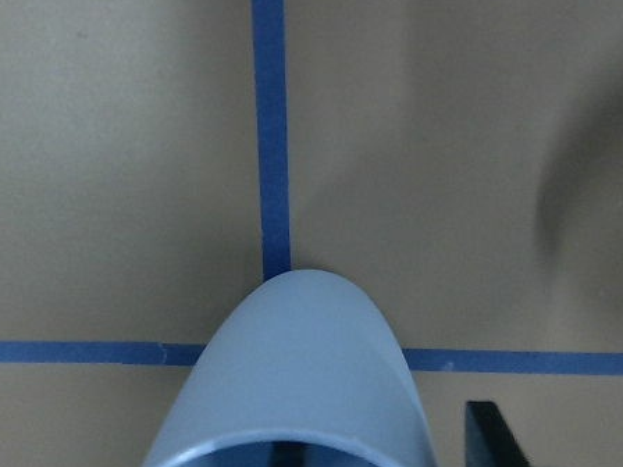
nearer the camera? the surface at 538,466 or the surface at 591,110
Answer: It looks like the surface at 591,110 is nearer.
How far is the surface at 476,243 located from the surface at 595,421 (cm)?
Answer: It's about 9.5cm.
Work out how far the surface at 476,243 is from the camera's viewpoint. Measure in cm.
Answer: Maybe 23.0cm.
